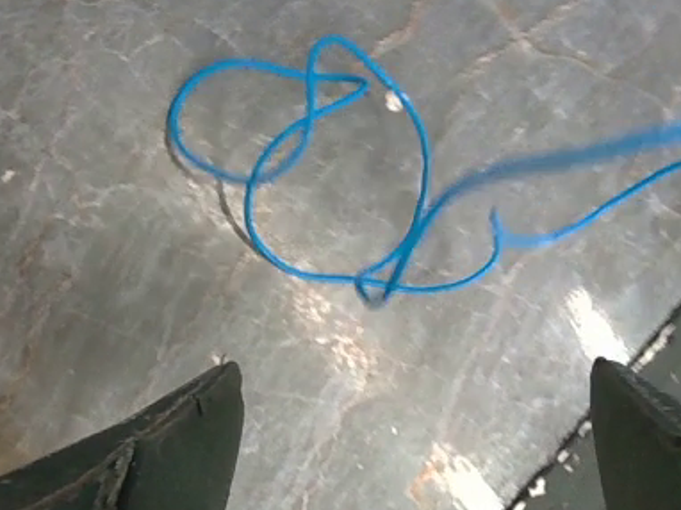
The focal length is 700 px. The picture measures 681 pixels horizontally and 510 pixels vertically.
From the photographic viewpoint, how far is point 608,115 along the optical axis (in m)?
0.265

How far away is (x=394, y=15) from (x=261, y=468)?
148 mm

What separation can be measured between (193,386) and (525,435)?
167mm

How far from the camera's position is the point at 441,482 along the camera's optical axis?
247 mm

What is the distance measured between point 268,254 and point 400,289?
0.155 feet

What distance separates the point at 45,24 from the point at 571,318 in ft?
0.656

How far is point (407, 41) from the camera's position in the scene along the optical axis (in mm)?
226

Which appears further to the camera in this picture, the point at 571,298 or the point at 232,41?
the point at 571,298

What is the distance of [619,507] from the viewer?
12.1cm

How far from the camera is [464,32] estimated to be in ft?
0.770

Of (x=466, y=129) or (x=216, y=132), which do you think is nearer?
(x=216, y=132)

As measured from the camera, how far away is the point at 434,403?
0.243 meters

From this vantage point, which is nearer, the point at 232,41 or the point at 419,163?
the point at 232,41

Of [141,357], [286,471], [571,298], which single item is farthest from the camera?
[571,298]

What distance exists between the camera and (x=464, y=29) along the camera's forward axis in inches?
9.24

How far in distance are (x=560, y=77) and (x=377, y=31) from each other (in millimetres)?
76

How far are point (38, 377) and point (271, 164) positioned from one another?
8.5cm

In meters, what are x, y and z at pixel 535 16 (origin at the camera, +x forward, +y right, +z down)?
(0.247, 0.070, -0.085)

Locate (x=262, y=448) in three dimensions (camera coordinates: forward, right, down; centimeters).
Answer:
(21.8, -2.4, 6.0)

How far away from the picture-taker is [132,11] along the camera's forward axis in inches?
7.58

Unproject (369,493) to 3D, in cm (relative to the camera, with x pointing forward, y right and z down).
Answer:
(23.5, 1.0, 8.1)

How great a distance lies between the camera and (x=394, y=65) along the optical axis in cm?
22.5

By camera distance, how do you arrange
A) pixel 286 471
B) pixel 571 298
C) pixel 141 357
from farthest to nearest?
pixel 571 298, pixel 286 471, pixel 141 357
